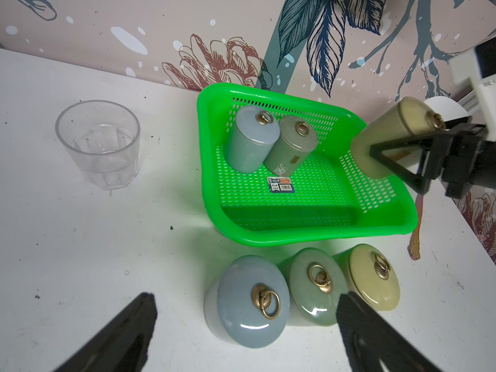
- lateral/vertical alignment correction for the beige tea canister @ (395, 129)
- 18.6 cm right and 2.5 cm up
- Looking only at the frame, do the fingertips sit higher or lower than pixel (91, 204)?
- lower
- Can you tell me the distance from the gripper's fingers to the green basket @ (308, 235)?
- 18.2 cm
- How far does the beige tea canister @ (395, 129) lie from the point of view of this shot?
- 26.2 cm
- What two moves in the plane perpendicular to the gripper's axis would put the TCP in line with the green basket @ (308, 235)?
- 7.5 cm right and 8.6 cm down
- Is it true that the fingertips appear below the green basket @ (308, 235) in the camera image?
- yes
